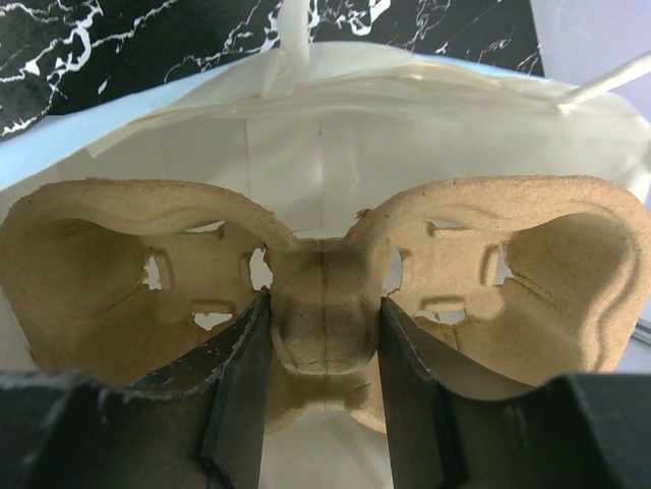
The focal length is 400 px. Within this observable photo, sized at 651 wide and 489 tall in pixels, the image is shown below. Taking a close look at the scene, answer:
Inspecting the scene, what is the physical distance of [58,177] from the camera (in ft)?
0.914

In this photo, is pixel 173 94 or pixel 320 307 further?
pixel 173 94

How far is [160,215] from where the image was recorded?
0.392 ft

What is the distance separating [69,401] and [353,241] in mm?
95

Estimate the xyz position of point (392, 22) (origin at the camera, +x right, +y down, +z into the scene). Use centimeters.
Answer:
(5.8, -20.7, 36.3)

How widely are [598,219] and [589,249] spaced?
0.012 meters

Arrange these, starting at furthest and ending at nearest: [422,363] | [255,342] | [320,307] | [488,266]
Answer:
[488,266] → [320,307] → [255,342] → [422,363]

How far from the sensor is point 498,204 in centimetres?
11.8

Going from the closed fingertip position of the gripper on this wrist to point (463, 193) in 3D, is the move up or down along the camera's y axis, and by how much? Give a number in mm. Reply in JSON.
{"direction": "up", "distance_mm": 36}

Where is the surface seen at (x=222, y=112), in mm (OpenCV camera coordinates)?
(-84, -107, 313)

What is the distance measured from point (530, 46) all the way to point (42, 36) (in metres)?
0.472

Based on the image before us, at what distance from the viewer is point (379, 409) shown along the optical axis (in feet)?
0.486

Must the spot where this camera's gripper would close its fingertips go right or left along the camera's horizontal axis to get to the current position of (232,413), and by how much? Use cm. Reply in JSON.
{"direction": "left", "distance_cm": 1.7}

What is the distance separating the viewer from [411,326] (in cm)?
10.6

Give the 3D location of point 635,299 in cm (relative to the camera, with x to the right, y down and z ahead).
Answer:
(10.3, 1.7, 13.2)

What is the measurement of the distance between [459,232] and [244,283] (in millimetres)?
93

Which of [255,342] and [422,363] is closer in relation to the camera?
[422,363]

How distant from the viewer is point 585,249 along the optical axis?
137 millimetres

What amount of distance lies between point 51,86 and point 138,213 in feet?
0.707

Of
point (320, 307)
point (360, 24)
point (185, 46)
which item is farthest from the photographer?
point (360, 24)

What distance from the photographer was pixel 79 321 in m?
0.146

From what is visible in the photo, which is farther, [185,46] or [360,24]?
[360,24]

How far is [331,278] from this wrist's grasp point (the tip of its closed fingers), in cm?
2.3

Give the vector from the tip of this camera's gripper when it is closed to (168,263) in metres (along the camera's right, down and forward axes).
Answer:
(-0.068, -0.013, 0.022)

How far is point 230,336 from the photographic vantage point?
0.327ft

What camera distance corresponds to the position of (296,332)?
13.4cm
